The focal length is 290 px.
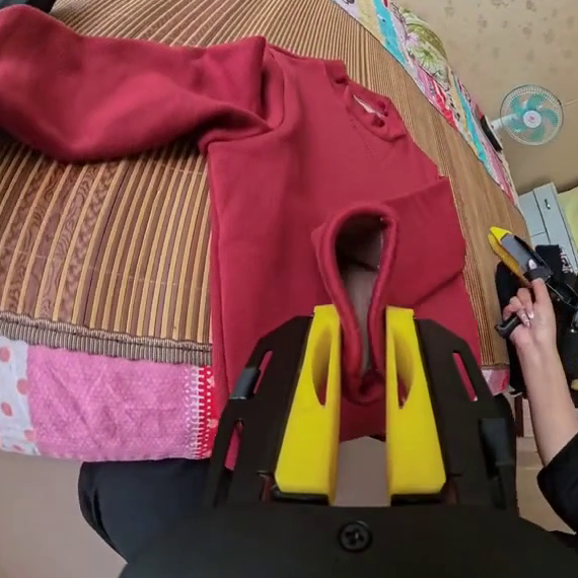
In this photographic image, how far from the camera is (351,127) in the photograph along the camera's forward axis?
0.388 m

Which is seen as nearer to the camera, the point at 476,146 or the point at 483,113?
the point at 476,146

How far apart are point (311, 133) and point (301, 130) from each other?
3.2 centimetres

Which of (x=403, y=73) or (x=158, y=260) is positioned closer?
(x=158, y=260)

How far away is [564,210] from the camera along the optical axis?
5.768 feet

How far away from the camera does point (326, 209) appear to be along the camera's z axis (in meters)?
0.300

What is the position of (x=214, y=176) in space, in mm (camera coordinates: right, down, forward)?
(-64, -90, 228)

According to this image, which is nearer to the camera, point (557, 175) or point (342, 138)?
point (342, 138)

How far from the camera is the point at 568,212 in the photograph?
172.3 centimetres

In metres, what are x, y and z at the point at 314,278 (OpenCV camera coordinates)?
(0.023, -0.010, 0.259)

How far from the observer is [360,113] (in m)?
0.418

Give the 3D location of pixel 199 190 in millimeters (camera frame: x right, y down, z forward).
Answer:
(-81, -85, 244)

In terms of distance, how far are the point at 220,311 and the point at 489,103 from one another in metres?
2.205

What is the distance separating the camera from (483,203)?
2.640ft

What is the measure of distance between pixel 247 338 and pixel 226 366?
0.026 meters

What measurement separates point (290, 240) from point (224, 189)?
70 mm

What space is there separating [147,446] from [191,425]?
0.038 metres

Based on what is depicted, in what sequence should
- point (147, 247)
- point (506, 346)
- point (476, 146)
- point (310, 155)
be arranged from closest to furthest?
point (147, 247) < point (310, 155) < point (506, 346) < point (476, 146)

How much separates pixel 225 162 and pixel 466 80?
196.0cm

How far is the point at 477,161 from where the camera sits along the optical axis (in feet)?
3.058

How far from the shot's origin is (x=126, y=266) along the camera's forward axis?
0.199 meters

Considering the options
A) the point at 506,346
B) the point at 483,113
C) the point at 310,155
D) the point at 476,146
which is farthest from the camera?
the point at 483,113

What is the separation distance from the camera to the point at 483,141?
3.911ft
